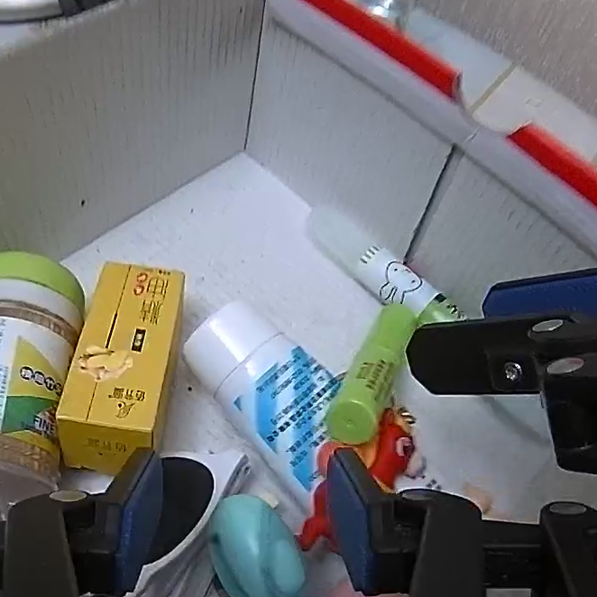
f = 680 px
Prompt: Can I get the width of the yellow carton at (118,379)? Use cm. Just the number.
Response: 3.3

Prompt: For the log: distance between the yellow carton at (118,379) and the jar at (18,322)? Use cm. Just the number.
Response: 3.8

